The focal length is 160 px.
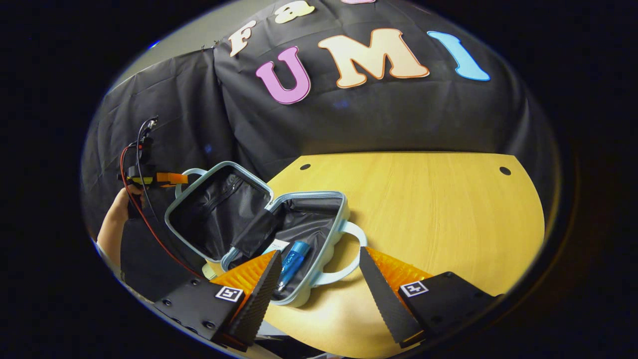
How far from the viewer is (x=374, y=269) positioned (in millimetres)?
103

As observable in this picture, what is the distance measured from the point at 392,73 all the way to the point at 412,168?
1.371 ft

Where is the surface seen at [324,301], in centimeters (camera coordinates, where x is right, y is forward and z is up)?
(1.2, 23.1, -26.3)

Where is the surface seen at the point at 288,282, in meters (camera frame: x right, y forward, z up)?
(-0.062, 0.275, -0.238)

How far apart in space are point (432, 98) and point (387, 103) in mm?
193

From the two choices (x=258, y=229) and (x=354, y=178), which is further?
(x=354, y=178)

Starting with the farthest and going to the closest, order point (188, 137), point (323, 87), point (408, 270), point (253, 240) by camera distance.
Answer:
point (188, 137) → point (323, 87) → point (253, 240) → point (408, 270)

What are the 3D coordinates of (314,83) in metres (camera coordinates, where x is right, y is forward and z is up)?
(-0.014, 0.562, 0.485)

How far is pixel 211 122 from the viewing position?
0.767m

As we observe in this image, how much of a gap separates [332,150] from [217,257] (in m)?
0.696

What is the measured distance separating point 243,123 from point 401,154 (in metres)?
0.891

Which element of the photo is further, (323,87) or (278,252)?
(323,87)

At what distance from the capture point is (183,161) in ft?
2.191

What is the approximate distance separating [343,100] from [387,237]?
58.2 centimetres

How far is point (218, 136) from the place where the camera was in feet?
2.698

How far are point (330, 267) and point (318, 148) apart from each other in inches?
25.17

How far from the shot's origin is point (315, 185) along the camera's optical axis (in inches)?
24.14

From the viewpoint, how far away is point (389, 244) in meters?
0.300

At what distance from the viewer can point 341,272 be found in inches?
9.55

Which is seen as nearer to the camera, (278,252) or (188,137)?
(278,252)

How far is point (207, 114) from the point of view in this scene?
0.735 meters

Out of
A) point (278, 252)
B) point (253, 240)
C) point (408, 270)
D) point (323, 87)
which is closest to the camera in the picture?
point (408, 270)

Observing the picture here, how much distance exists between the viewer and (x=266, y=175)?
3.366ft
